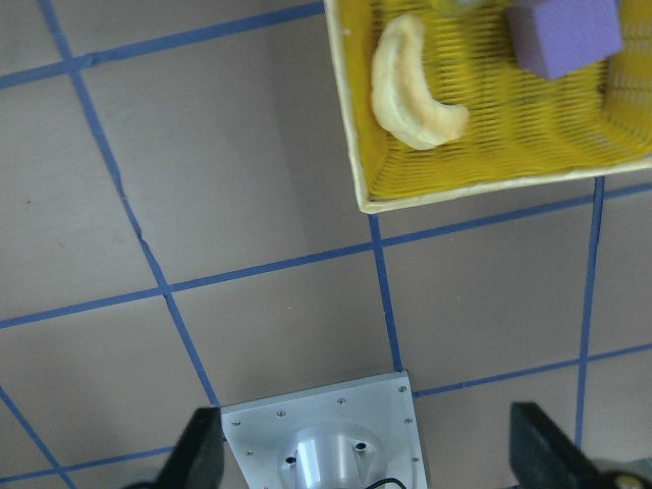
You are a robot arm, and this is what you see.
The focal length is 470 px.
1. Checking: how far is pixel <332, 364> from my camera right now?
~57.7 cm
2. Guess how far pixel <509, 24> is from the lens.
~39.6 cm
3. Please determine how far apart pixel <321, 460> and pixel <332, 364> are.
~12.4 cm
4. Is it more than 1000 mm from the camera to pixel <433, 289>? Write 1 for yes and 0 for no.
0
